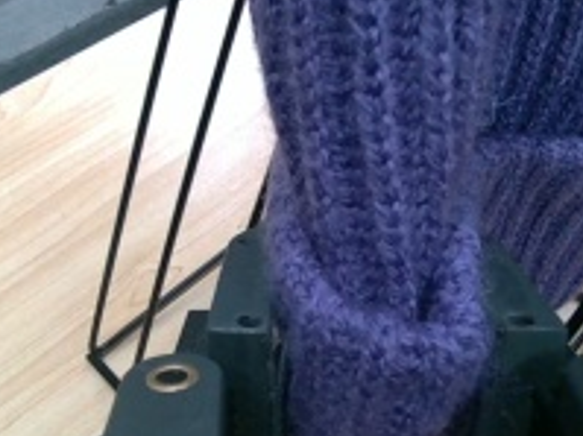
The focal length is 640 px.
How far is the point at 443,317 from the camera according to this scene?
2.83 inches

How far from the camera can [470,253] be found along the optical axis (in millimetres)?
76

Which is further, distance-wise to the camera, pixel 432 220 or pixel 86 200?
pixel 86 200

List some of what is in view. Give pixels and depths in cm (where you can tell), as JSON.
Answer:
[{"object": "wire stand", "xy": [183, 197]}, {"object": "brim", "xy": [385, 373], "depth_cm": 7.1}]

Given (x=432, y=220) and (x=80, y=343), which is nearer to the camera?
(x=432, y=220)

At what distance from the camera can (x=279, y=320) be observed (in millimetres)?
80

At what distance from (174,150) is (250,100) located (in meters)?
0.06

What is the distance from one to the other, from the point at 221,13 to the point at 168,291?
0.769ft

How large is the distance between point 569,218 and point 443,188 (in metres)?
0.04

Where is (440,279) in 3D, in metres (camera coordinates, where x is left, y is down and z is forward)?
(-0.017, 0.007, 0.074)

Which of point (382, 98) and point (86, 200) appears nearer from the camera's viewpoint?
point (382, 98)

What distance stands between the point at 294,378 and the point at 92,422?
0.737 feet

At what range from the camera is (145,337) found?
10.13 inches

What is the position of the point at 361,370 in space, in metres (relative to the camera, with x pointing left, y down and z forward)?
(-0.008, 0.017, 0.072)

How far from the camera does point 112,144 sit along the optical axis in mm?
378

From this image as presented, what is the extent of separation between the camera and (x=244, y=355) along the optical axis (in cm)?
7.6

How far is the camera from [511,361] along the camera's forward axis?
0.07m

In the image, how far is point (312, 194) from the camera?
72mm
